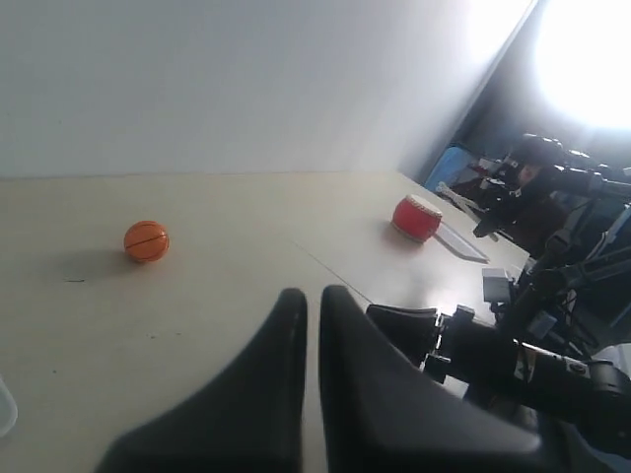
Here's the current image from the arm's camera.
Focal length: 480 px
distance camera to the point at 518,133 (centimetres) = 235.0
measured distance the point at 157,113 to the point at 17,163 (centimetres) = 23.8
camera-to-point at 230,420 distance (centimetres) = 6.1
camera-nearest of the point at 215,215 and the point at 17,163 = point at 17,163
